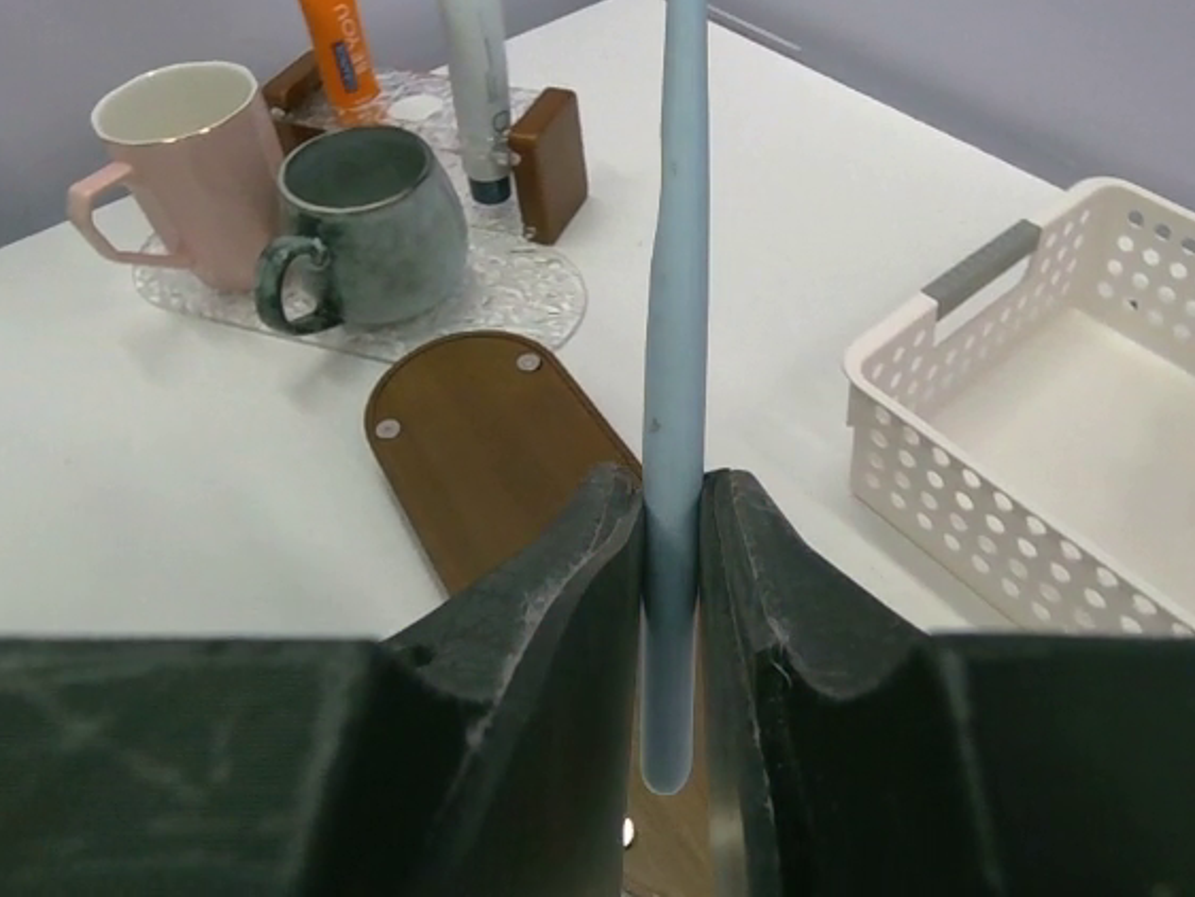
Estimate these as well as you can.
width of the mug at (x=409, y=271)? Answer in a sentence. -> Edge to edge, the mug at (x=409, y=271) spans 9.2 cm.
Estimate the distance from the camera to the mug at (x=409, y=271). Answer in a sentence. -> In camera coordinates, the mug at (x=409, y=271) has a depth of 48.4 cm.
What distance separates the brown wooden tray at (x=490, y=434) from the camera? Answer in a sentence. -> The camera is separated from the brown wooden tray at (x=490, y=434) by 43.4 cm.
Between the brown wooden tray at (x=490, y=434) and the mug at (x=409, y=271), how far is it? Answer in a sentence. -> The real-world distance between the mug at (x=409, y=271) and the brown wooden tray at (x=490, y=434) is approximately 11.1 cm.
